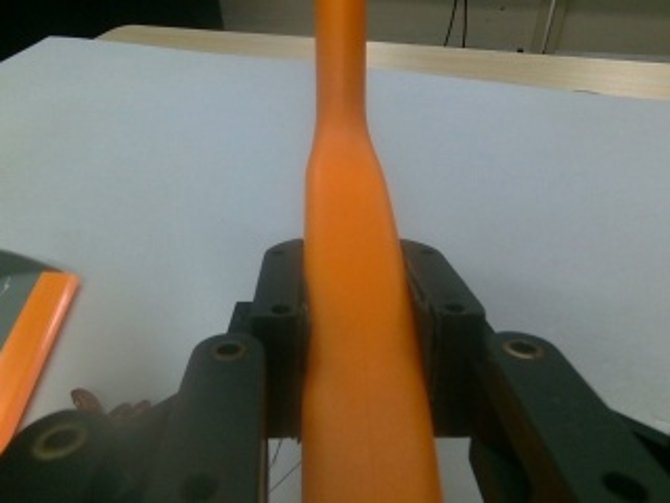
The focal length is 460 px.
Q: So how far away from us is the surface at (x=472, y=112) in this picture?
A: 30.0 centimetres
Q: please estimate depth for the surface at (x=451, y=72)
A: 38.8 centimetres
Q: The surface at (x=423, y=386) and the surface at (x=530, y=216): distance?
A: 17.3 centimetres
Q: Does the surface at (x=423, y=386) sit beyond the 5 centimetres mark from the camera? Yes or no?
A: yes
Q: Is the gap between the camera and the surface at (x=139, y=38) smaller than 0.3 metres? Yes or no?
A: no
